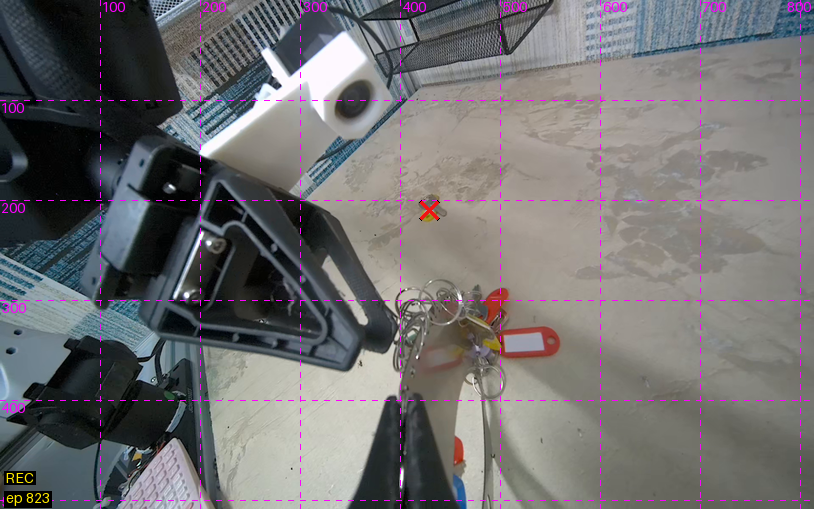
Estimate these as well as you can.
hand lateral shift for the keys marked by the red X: Right: 42 millimetres.
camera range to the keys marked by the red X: 400 millimetres.
